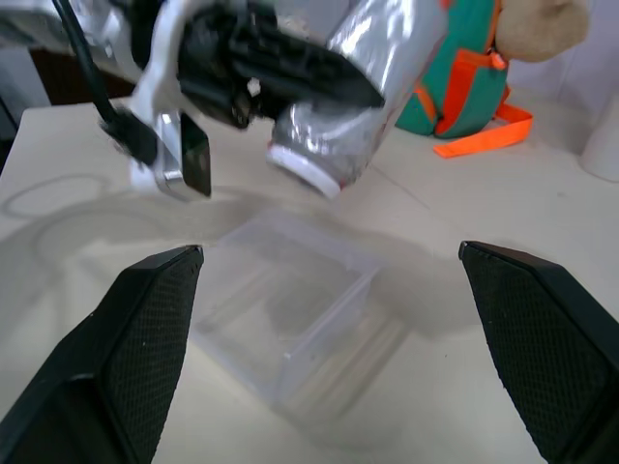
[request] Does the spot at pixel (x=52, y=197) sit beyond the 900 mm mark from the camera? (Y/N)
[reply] N
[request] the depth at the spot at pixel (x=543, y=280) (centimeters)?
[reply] 7 cm
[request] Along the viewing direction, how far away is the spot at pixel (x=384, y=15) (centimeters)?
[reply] 18 cm
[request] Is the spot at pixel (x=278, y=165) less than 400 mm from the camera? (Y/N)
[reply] Y
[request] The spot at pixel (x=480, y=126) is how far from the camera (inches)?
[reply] 19 in
